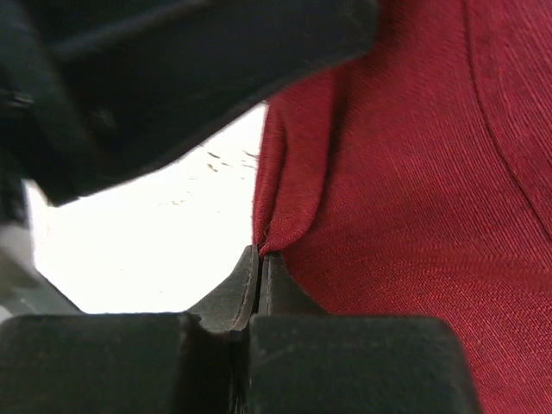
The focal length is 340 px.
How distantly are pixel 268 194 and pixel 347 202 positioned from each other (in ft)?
0.10

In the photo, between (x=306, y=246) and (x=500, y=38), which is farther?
(x=306, y=246)

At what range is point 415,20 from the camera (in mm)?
103

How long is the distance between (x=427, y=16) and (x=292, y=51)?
5.4cm

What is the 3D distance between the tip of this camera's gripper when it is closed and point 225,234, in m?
0.04

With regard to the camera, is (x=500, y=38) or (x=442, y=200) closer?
(x=500, y=38)

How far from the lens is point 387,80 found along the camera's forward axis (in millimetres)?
113

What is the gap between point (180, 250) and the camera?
208mm

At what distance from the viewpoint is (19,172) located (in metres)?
0.05

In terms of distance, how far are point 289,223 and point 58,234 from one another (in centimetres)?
23.2

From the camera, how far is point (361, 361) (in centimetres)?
3.1

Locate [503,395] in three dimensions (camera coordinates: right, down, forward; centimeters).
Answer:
(9.2, 7.6, 13.7)

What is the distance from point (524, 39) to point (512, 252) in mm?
66

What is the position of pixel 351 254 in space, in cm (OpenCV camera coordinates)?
(3.2, 2.0, 14.6)

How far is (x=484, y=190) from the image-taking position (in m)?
0.11

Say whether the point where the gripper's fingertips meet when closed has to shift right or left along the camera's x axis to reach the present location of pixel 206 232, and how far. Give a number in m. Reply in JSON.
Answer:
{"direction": "left", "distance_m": 0.034}

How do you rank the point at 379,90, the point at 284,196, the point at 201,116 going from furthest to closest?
the point at 284,196, the point at 379,90, the point at 201,116

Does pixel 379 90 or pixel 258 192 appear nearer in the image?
pixel 379 90

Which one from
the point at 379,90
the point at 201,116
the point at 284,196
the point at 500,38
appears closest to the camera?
the point at 201,116

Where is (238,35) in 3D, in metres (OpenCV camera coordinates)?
(-0.008, -0.033, 0.065)

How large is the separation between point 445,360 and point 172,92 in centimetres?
5.8

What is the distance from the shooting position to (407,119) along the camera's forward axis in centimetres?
11.4

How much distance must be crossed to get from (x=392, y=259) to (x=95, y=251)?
22.2 cm

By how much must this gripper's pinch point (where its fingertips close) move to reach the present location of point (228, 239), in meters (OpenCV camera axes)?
(-0.021, -0.003, 0.034)

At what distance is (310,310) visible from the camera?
80 mm

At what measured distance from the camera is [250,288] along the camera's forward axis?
0.313 ft

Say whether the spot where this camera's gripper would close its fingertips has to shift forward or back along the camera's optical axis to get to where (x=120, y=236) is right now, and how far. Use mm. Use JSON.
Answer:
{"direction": "forward", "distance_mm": 84}
